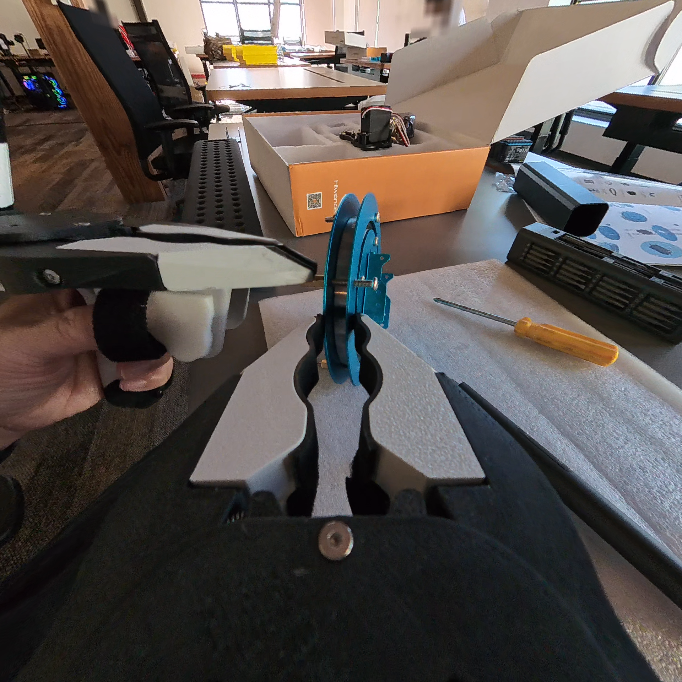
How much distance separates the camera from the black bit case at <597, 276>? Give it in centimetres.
27.5 cm, roughly.
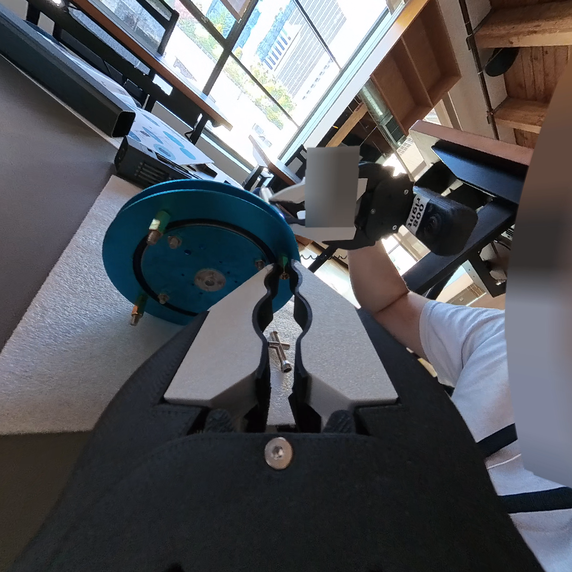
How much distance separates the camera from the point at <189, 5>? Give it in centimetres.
233.5 cm, roughly.
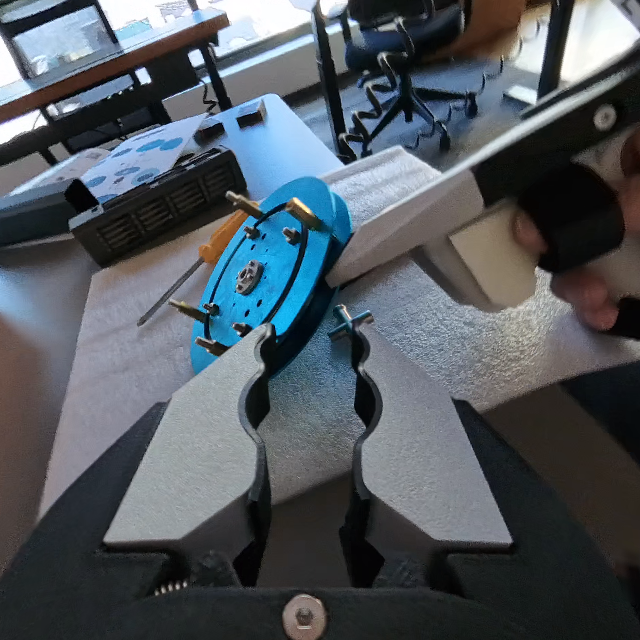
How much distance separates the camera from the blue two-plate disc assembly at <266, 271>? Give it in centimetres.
18.4 cm, roughly.
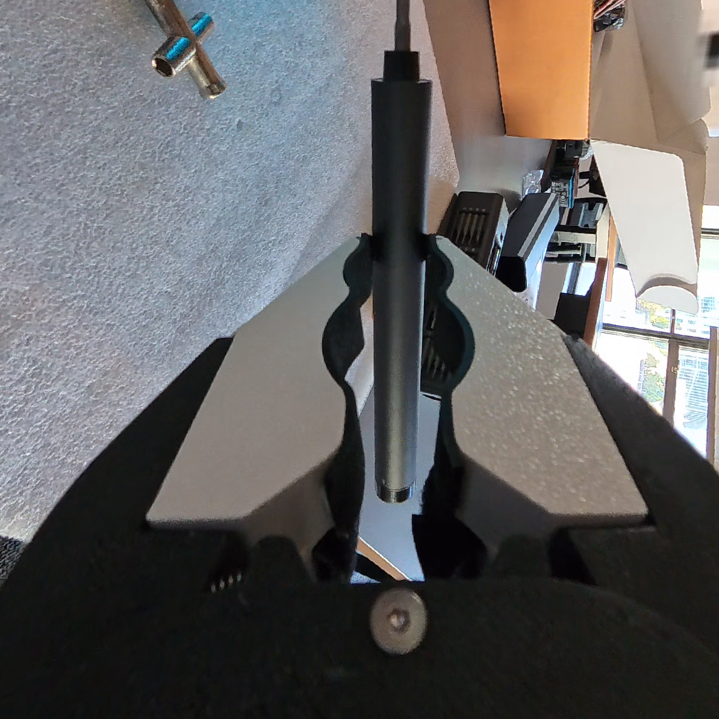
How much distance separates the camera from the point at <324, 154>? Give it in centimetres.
21.6 cm, roughly.
